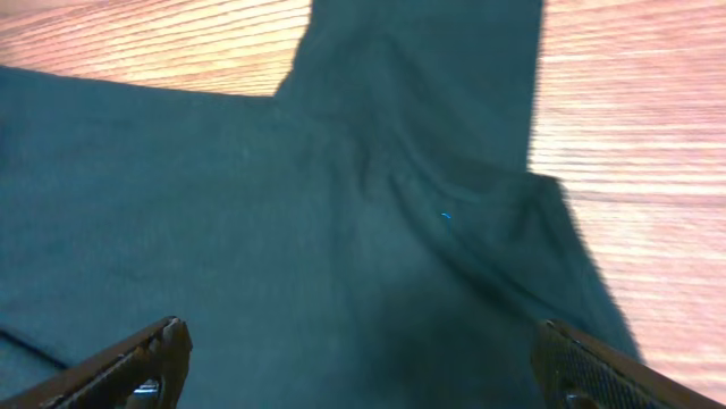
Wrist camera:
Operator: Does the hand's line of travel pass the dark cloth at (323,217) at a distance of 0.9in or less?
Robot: no
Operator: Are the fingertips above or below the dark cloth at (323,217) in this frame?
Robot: Below.
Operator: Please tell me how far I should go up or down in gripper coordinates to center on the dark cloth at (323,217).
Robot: 3.8cm down.
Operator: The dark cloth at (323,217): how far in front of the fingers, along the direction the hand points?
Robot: Approx. 14.4cm.
